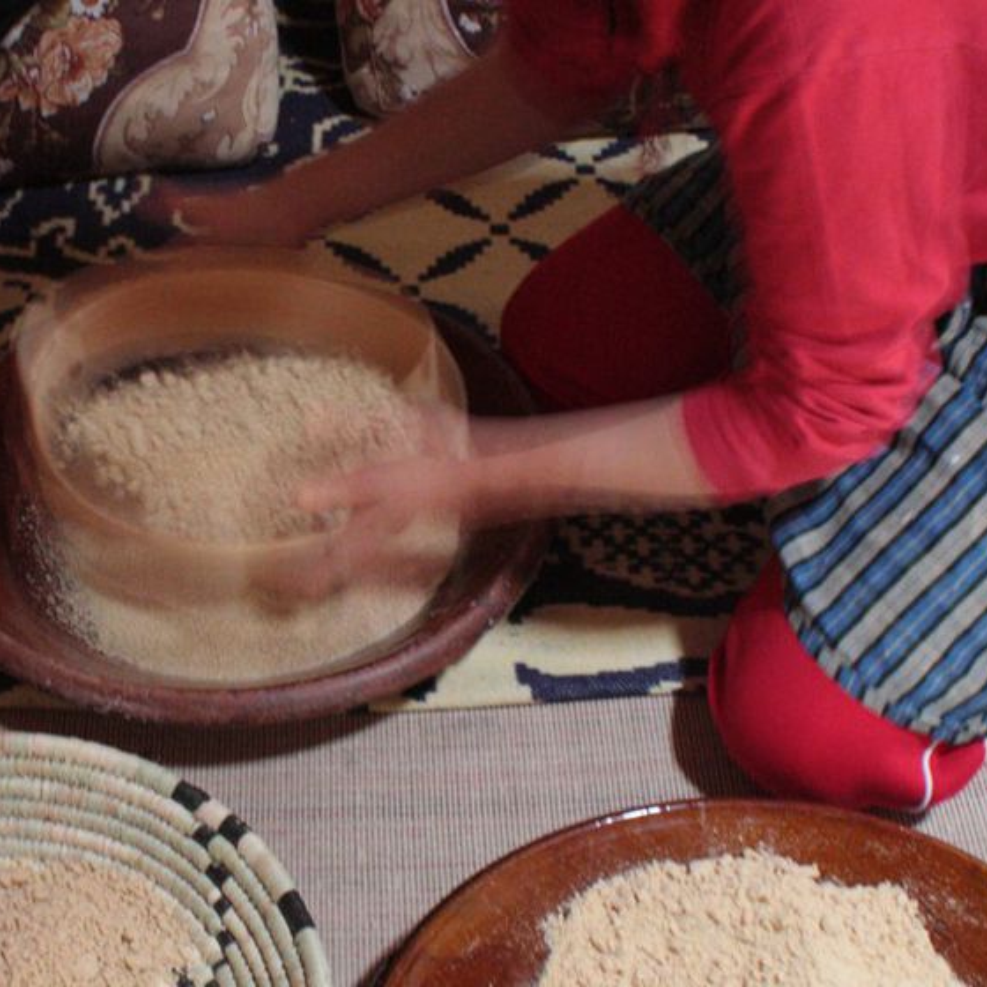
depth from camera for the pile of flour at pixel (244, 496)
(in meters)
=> Close to 1.490 meters.
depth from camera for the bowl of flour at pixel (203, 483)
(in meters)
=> Close to 1.499 meters.
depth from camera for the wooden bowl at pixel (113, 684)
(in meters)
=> Close to 1.476 meters.
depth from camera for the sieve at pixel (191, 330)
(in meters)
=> Close to 1.690 meters.
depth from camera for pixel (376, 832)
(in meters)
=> Close to 1.595 meters.
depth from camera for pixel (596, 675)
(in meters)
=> Close to 1.675 meters.
